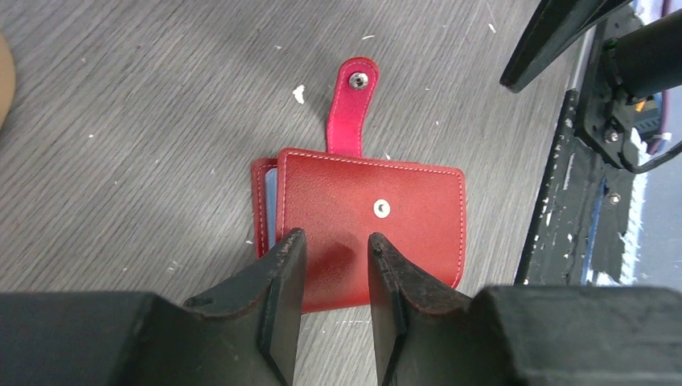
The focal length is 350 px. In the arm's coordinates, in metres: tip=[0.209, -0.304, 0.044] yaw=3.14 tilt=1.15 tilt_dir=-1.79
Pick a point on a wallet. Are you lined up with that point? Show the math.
Wallet: pixel (349, 196)
Where the gripper would land if it went straight down: (324, 239)
Gap right in the picture ≈ 0.012 m
Gap up in the picture ≈ 0.020 m
Picture right, in the arm's axes = (cos(yaw), sin(yaw)) = (cos(3.14), sin(3.14)) = (-1.000, 0.002)
Picture up, in the arm's axes = (-sin(yaw), cos(yaw)) = (-0.002, -1.000)
Move = gap right × picture right + gap up × picture up = 0.012 × (-1.000, 0.002) + 0.020 × (-0.002, -1.000) = (-0.012, -0.020) m
Target = tip + move = (0.209, -0.304) + (-0.012, -0.020) = (0.197, -0.324) m
Length of the move = √((-0.012)² + (-0.020)²) = 0.023 m
Lined up (within 0.02 m)? 0.023 ≥ 0.02, so no
